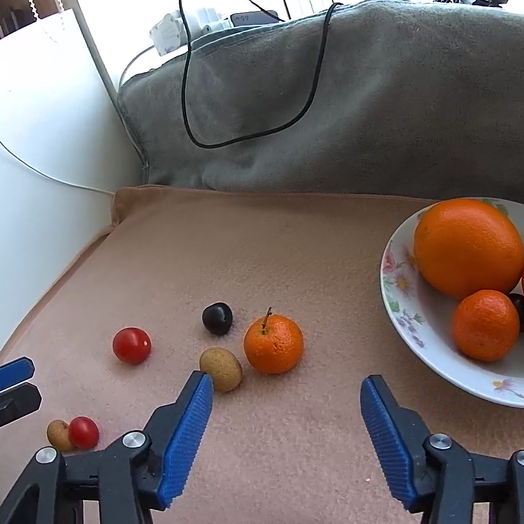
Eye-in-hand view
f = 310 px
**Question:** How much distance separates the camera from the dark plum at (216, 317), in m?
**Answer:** Roughly 0.227 m from the viewpoint.

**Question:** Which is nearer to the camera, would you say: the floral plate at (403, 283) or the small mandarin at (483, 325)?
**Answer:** Should be the small mandarin.

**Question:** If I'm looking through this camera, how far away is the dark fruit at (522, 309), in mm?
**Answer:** Looks like 144 mm.

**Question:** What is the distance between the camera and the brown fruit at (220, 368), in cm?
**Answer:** 18.6 cm or so.

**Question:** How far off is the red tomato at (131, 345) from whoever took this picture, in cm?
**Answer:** About 22.6 cm from the camera.

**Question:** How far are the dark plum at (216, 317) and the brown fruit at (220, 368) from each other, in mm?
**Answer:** Best guess: 51 mm.

